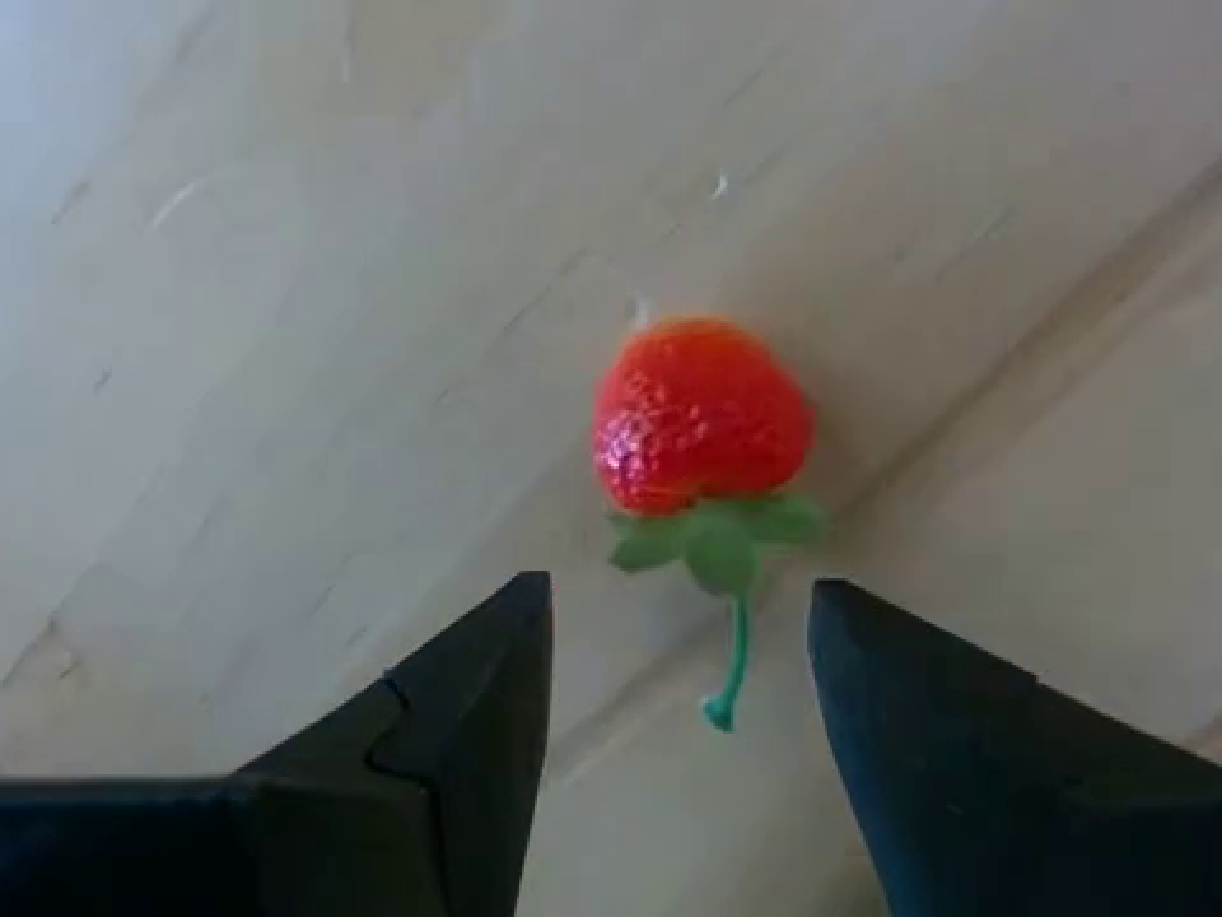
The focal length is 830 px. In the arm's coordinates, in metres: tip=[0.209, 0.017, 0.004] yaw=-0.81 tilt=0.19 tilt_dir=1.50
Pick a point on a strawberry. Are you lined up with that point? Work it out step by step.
Strawberry: pixel (698, 434)
Going straight down, the gripper lands at: (686, 592)
Gap right in the image ≈ 0.002 m
Gap up in the image ≈ 0.025 m
Image right, in the arm's axes = (cos(yaw), sin(yaw)) = (cos(-0.81), sin(-0.81)) = (0.689, -0.724)
Image up, in the arm's axes = (-sin(yaw), cos(yaw)) = (0.724, 0.689)
Move = gap right × image right + gap up × image up = 0.002 × (0.689, -0.724) + 0.025 × (0.724, 0.689) = (0.019, 0.016) m
Goal = tip + move = (0.209, 0.017) + (0.019, 0.016) = (0.228, 0.033) m
Distance to move = √(0.019² + 0.016²) = 0.025 m
Lined up (within 0.02 m)? 0.025 ≥ 0.02, so no
